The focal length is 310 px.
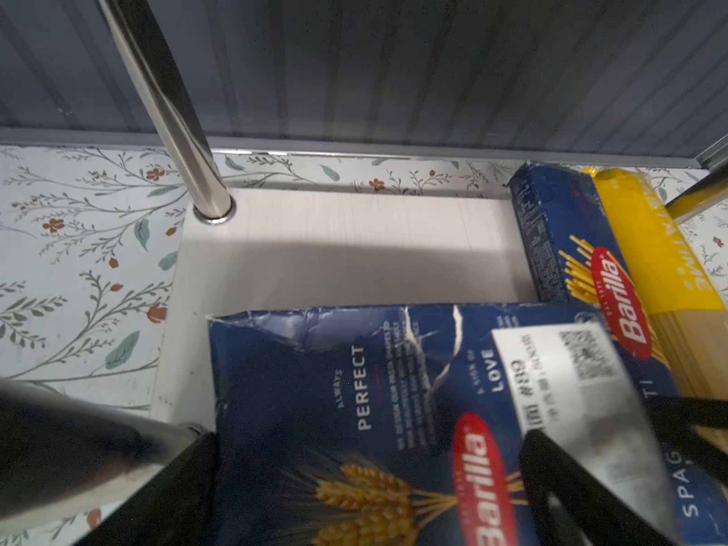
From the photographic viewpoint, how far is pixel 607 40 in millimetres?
351

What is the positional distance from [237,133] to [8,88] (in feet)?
0.688

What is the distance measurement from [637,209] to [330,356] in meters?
0.343

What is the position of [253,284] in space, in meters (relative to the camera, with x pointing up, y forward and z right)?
(-0.008, 0.222, -0.079)

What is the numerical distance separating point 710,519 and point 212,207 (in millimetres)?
357

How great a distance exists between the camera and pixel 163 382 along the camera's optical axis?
7.30 inches

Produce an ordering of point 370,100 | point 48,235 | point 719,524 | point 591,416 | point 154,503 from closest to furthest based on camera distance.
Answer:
point 154,503 → point 591,416 → point 719,524 → point 48,235 → point 370,100

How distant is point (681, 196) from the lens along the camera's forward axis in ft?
1.016

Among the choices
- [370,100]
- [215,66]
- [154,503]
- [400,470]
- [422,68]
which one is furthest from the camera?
[370,100]

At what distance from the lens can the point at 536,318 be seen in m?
0.143

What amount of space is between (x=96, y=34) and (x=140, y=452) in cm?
35.9

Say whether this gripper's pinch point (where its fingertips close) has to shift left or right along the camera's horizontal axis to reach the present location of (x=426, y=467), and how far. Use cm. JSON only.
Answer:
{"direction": "right", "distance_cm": 2.0}

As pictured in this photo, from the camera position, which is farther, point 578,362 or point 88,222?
point 88,222

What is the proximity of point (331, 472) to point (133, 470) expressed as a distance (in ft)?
0.234

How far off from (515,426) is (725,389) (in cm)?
22.8

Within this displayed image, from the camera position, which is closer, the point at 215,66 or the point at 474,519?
the point at 474,519

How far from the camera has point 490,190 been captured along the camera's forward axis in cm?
40.1

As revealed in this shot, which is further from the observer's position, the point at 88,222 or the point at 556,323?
the point at 88,222

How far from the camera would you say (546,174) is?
0.905ft

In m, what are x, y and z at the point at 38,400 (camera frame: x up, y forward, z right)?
(-0.027, 0.071, -0.073)

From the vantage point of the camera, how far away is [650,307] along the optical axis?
252 mm

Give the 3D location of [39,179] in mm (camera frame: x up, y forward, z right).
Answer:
(84, 300, -309)

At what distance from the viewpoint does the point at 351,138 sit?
42.2 cm

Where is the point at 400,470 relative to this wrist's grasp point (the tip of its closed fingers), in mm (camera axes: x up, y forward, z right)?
(-12, 10, 11)

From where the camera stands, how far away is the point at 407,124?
415 mm

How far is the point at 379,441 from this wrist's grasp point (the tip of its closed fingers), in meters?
0.012

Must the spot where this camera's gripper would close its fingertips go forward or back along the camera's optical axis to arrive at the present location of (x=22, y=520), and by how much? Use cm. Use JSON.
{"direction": "back", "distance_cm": 2.0}
